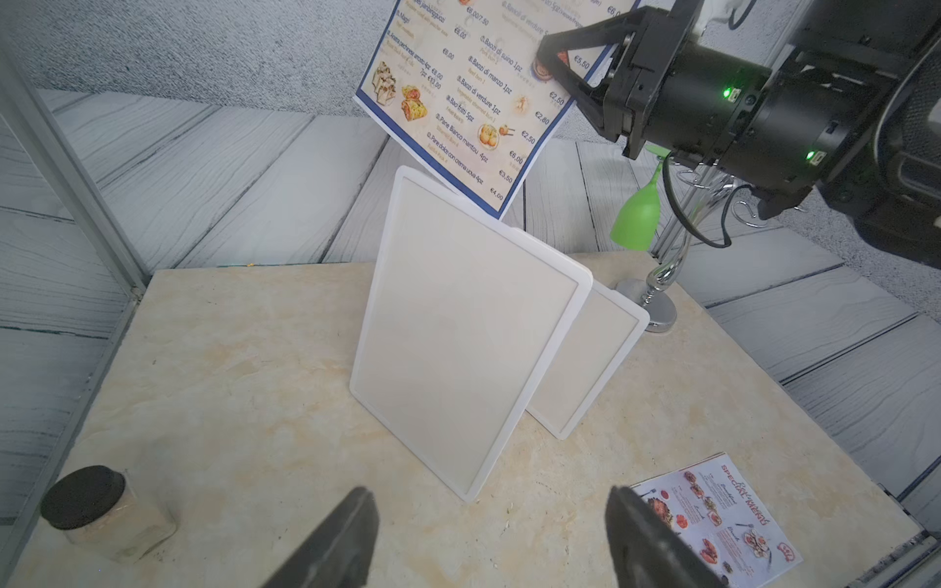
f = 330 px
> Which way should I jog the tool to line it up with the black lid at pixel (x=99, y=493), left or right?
left
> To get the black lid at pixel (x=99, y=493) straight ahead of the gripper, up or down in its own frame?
down
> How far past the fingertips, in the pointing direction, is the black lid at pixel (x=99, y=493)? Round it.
around 10 cm
